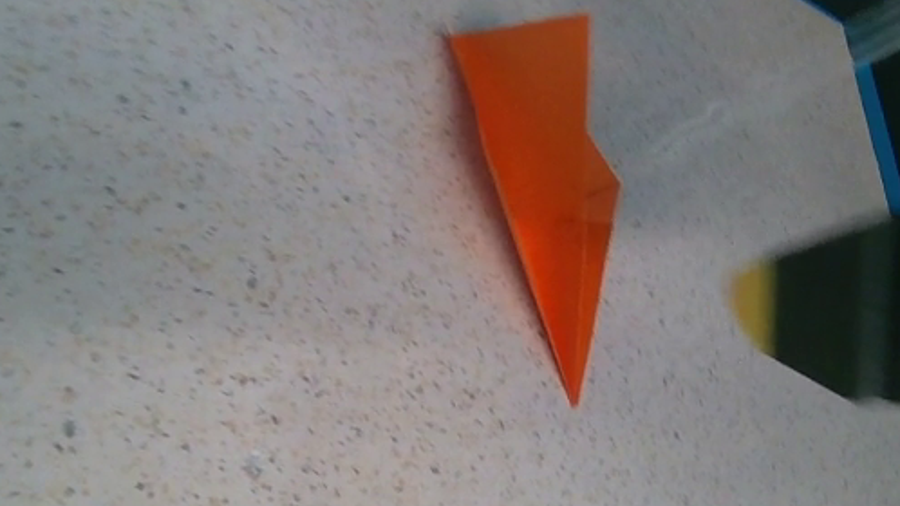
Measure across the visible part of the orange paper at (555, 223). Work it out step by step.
Real span ≈ 17.6 cm
Edge pixels: (518, 26), (584, 373)
Apparent span = sqrt((584 - 518)^2 + (373 - 26)^2) = 353 px
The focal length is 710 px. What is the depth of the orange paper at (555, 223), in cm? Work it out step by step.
Distance = focal length * real span / apparent span = 710 * 17.6 / 353 = 35.4 cm
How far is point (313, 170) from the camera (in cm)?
30.5
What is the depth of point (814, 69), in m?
0.65
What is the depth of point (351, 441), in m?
0.28
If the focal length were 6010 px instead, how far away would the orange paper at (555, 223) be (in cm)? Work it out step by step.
Distance = focal length * real span / apparent span = 6010 * 17.6 / 353 = 299.6 cm
